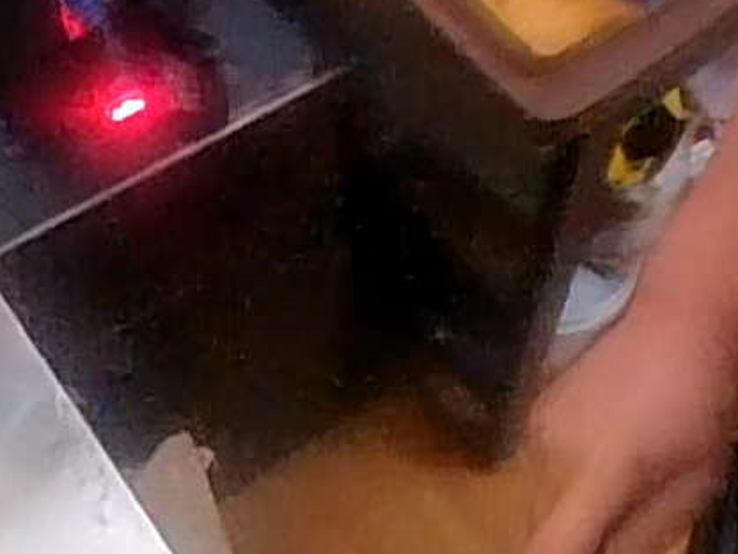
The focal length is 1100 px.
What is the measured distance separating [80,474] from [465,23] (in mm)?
306

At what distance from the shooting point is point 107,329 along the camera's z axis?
3.451 ft

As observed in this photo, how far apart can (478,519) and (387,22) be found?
0.72 meters

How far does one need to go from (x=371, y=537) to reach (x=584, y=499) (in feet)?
3.03

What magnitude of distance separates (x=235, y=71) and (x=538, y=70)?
10.29 inches

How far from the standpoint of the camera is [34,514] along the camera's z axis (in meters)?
0.52

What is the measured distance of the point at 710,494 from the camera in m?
0.42

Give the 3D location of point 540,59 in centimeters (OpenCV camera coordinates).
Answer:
(9.7, -12.3, 60.5)

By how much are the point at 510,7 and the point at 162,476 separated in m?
0.54

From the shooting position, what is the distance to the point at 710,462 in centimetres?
41.9

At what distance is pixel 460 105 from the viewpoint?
87.1 cm

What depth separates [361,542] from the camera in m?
1.30

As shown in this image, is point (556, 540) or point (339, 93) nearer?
point (556, 540)

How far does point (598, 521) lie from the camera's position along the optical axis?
0.40 metres

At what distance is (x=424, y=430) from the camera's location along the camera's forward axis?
1.25 meters

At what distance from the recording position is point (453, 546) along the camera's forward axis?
4.311ft

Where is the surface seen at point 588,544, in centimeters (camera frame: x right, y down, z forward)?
(7.9, 9.6, 40.1)

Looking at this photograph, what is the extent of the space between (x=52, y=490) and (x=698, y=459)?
0.29 meters

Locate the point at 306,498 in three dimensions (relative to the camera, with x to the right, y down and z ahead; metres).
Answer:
(-0.069, 0.246, 1.273)
